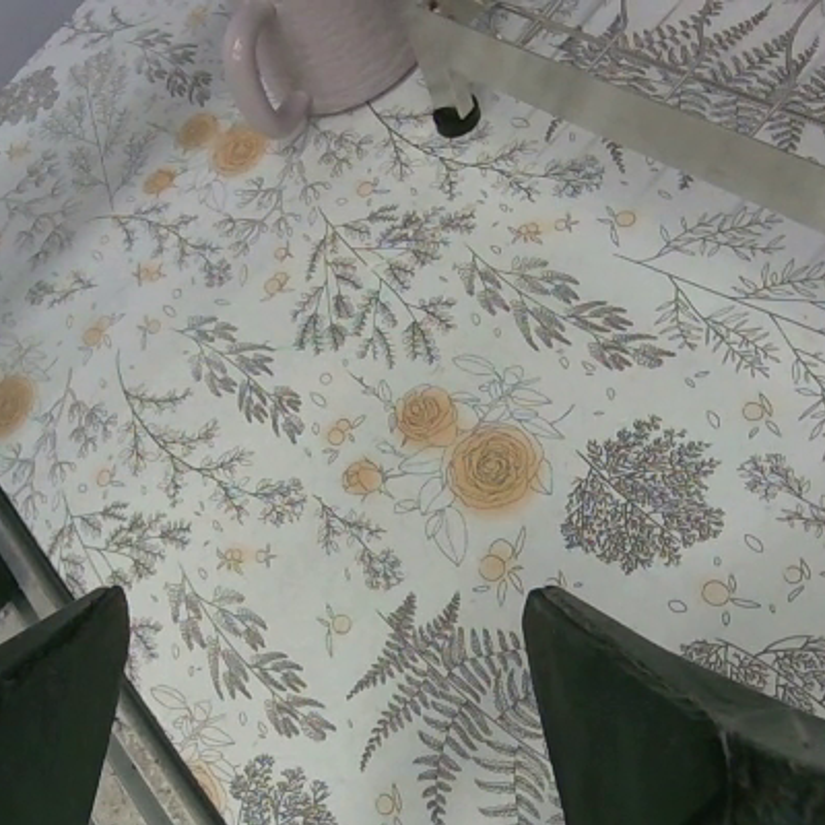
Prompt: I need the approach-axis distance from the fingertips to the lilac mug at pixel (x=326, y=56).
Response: 14.1 inches ahead.

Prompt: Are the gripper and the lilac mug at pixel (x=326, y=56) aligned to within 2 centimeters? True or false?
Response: false

